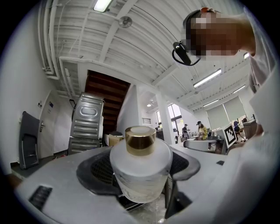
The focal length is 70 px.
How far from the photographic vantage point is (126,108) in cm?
219.0

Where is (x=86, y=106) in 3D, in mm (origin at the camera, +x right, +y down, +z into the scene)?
(-977, -99, 1001)

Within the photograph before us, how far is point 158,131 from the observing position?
6.273 ft

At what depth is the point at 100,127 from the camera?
1.05 meters

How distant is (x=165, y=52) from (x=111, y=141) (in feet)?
7.10

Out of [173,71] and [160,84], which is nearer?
[173,71]

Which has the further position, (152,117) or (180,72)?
(152,117)

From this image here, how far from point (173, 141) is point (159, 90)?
1760 millimetres

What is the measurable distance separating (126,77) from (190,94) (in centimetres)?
299.2

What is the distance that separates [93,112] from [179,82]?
285.5 cm

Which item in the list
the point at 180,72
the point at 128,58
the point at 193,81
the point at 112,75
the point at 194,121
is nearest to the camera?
the point at 128,58

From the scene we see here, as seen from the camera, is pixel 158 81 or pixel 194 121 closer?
pixel 158 81

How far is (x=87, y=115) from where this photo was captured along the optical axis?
0.97 meters

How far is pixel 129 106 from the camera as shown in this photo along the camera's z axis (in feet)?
6.78

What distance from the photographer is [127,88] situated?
2.08 m

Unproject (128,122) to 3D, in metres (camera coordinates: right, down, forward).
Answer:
(-0.337, 0.317, 1.908)

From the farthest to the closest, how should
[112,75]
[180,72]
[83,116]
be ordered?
1. [180,72]
2. [112,75]
3. [83,116]

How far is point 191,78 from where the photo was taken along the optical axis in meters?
1.97

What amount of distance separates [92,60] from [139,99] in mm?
1482

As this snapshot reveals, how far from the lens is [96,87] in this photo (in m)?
1.66

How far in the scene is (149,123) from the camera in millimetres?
5614

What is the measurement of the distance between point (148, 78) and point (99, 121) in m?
1.90

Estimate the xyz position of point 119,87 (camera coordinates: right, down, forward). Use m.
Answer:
(-0.671, -0.791, 2.022)
